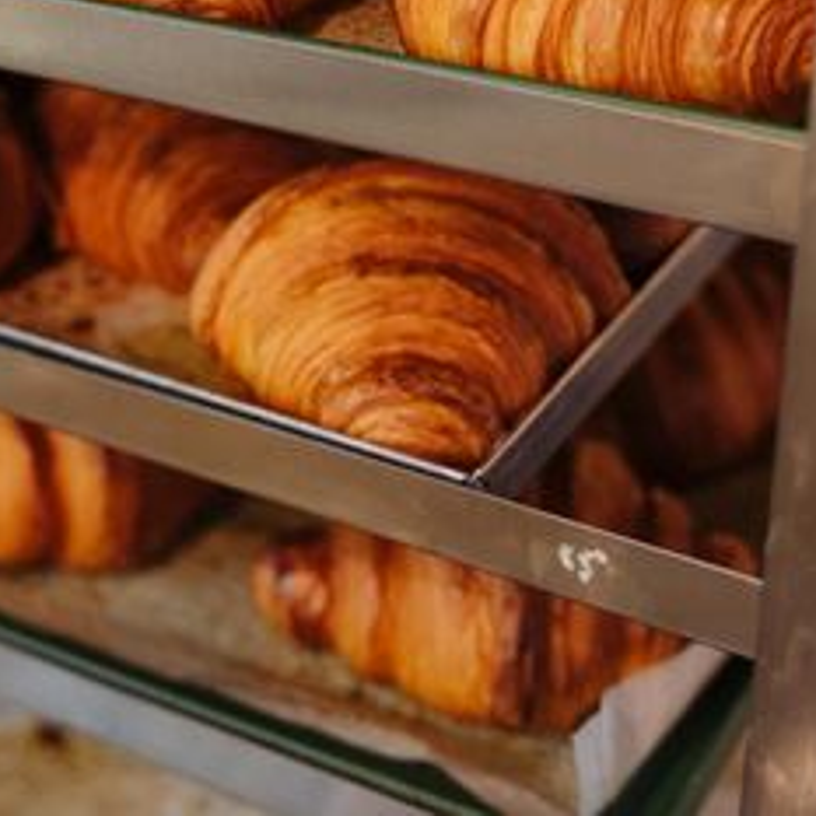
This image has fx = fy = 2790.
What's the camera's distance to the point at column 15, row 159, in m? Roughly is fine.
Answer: approx. 0.83 metres
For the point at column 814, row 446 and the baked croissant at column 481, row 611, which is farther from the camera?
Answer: the baked croissant at column 481, row 611
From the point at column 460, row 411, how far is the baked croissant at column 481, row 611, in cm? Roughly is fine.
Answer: approx. 11 centimetres
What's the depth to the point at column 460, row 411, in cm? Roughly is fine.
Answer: approx. 69 centimetres
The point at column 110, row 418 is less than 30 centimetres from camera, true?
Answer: no
